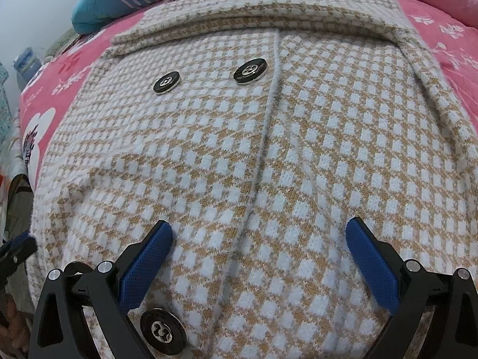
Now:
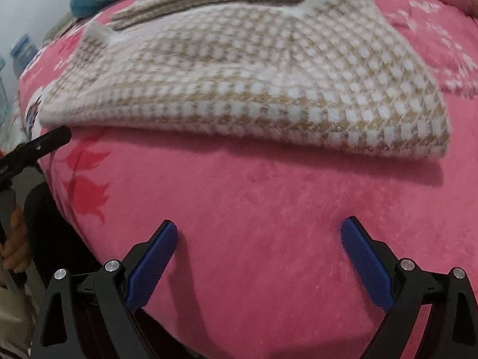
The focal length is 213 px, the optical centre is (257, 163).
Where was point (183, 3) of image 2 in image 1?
[198, 28]
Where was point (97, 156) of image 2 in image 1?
hidden
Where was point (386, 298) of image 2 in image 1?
on the gripper
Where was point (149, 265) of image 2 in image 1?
on the gripper
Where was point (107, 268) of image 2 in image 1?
on the gripper
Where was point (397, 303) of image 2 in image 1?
on the gripper
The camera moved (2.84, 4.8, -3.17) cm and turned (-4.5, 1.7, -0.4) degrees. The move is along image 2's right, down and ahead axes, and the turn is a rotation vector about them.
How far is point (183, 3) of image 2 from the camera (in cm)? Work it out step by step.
Match in image 1: (198, 28)
Lens distortion: too large to triangulate
Estimated depth ≈ 21.3 cm
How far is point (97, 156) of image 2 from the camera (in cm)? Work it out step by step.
Match in image 1: hidden, so can't triangulate
Estimated depth ≈ 14.9 cm
